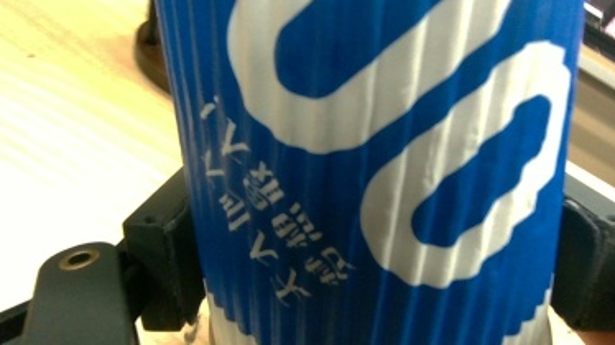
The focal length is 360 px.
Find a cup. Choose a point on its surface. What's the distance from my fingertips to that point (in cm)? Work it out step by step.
Where the fingertips would meet: pixel (362, 174), depth ~ 11.2 cm
Cup: pixel (374, 147), depth ~ 4.5 cm
Ahead = object depth - fingertip depth = 4.5 - 11.2 = -6.7 cm
Right of the fingertips ~ -0.4 cm
Down from the fingertips ~ -0.7 cm
Straight-line distance = sqrt(ahead**2 + right**2 + down**2) = sqrt((-6.7)**2 + (-0.4)**2 + (-0.7)**2) = 6.7 cm
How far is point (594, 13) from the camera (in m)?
1.52
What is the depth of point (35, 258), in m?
0.12
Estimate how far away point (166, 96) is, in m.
0.20
